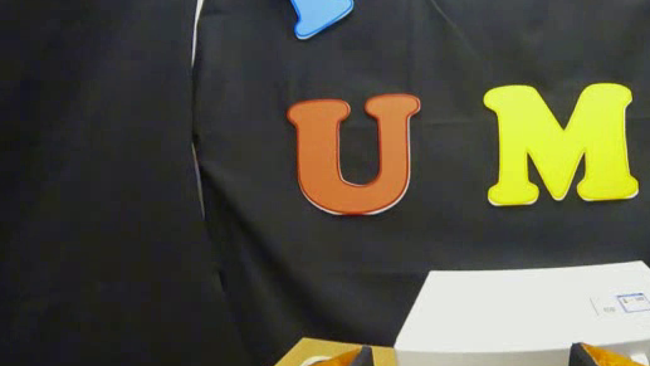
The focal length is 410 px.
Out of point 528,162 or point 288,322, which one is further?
point 288,322

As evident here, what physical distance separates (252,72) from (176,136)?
260 mm

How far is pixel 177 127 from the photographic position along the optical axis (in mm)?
960

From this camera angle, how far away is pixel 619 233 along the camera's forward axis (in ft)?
2.354

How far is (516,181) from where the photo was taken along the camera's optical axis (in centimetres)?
80.8

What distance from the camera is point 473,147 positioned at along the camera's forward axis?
0.839m

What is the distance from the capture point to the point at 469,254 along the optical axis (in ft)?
2.781

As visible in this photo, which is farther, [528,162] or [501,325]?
[528,162]

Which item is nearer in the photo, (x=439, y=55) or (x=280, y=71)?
(x=439, y=55)

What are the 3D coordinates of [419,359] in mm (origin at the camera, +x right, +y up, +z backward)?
(99, -248, -446)

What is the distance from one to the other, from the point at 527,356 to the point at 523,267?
472mm

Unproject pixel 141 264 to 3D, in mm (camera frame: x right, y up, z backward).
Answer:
(-460, -210, -880)

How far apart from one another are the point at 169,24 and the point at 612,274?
45.83 inches

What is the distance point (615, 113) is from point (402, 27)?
0.558m

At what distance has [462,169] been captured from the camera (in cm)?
84.9

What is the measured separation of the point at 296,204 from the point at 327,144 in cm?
17.8

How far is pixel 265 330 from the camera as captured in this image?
40.73 inches

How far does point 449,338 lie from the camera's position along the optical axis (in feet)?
1.482

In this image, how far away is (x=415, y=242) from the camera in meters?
0.886

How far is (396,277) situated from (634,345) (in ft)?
1.956

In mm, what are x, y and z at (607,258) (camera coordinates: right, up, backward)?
(626, -207, -730)

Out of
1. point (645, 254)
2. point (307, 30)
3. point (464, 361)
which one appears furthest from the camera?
point (307, 30)

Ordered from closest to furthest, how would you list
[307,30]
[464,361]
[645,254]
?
[464,361] → [645,254] → [307,30]
